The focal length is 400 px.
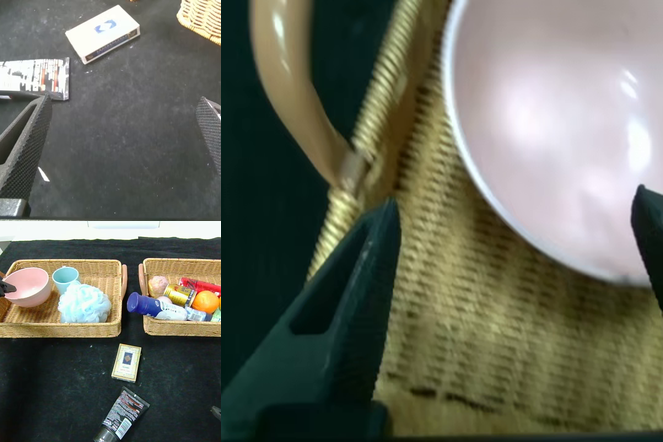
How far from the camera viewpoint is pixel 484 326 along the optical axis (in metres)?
0.201

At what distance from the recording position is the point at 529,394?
0.655 ft

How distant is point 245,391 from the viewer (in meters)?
0.067

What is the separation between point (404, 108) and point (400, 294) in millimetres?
90

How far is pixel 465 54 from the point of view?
15.3 centimetres

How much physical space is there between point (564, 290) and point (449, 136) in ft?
0.335

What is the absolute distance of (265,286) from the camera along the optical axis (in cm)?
20.2

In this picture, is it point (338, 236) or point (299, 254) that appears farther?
point (299, 254)

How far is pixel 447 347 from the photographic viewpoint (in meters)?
0.200

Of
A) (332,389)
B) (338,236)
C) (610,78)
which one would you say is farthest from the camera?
(610,78)

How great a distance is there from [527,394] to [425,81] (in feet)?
0.563

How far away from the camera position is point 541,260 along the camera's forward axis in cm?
20.7

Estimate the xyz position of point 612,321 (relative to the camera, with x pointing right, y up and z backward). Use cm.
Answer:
(9.2, -5.4, -20.5)

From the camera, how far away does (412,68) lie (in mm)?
175

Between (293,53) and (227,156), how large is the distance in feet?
0.416

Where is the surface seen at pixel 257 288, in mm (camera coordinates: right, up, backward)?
(-89, -32, -202)

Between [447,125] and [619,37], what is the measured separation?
10.0 cm

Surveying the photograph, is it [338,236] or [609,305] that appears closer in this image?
[338,236]

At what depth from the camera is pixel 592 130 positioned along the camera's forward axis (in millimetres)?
207

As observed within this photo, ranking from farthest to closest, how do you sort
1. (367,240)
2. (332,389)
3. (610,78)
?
(610,78) > (367,240) > (332,389)

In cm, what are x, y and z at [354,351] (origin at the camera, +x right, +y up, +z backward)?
(-1.7, -2.6, -8.0)

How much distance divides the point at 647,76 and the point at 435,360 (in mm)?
185
